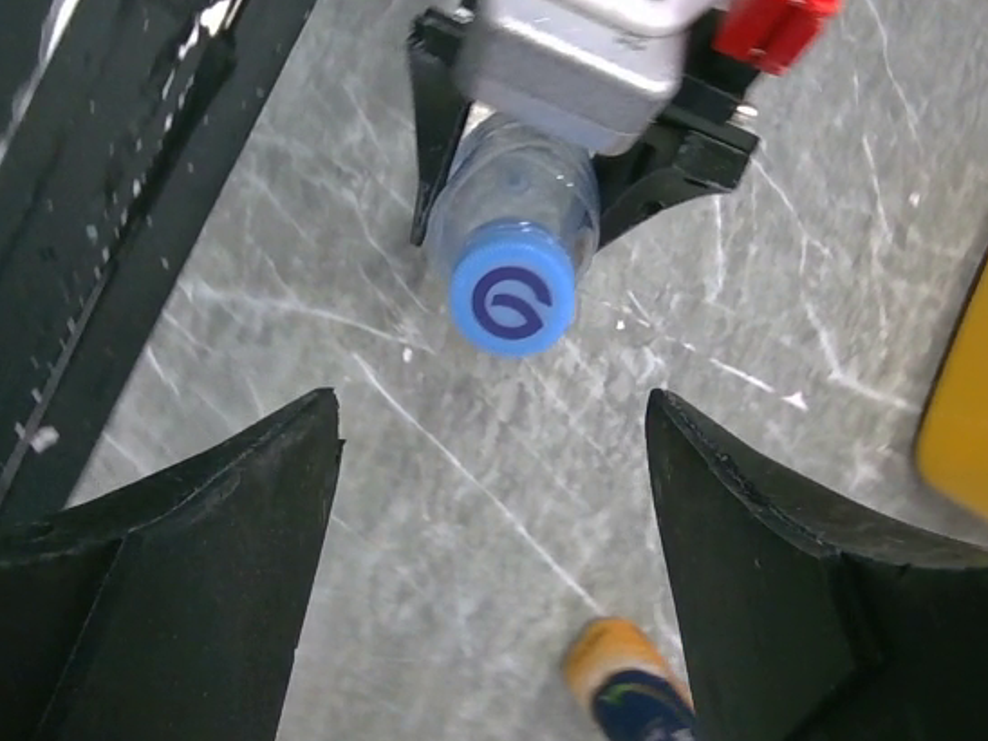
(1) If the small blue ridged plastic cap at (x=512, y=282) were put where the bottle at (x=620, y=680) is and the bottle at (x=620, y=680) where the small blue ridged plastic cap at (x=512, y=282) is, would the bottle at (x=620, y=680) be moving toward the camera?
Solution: yes
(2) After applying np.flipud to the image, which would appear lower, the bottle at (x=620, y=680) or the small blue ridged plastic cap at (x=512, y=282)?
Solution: the small blue ridged plastic cap
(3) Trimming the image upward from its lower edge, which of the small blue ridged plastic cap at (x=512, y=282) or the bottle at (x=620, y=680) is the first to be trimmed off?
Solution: the bottle
